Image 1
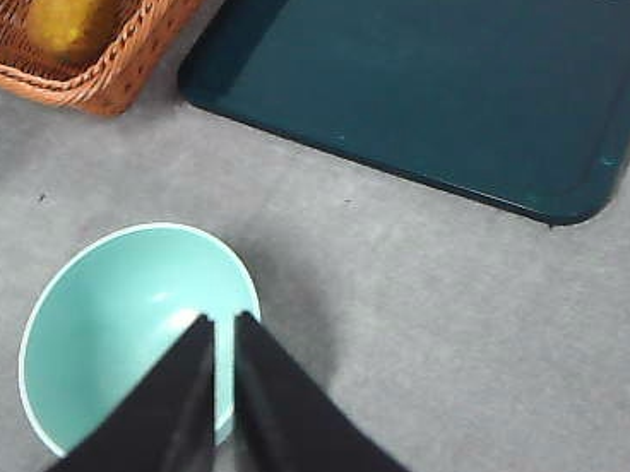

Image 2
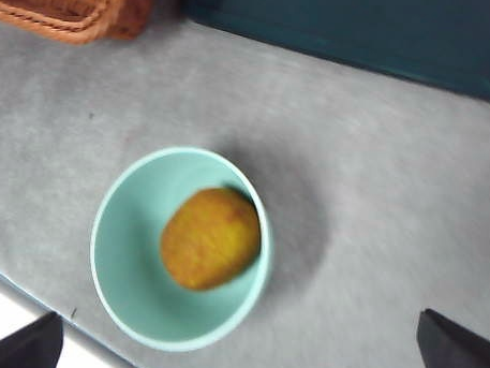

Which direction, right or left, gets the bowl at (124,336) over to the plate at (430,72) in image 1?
right
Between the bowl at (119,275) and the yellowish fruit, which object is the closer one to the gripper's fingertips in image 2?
yellowish fruit
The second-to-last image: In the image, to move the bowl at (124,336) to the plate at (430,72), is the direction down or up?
up
